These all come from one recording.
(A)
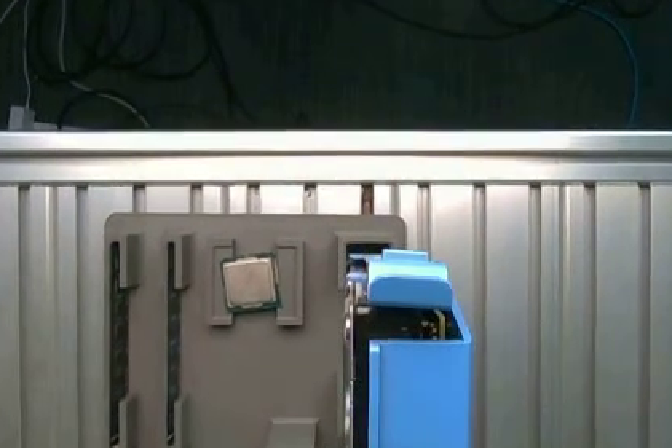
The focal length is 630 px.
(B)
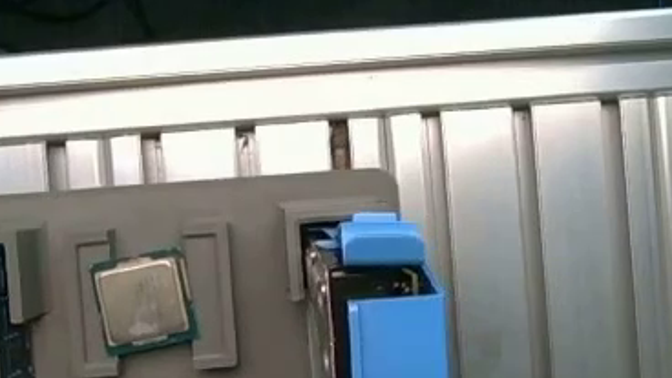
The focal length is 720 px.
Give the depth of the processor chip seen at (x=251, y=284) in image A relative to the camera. 42 centimeters
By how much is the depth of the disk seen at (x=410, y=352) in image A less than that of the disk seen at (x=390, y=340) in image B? 4 centimeters
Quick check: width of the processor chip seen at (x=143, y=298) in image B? 4 centimeters
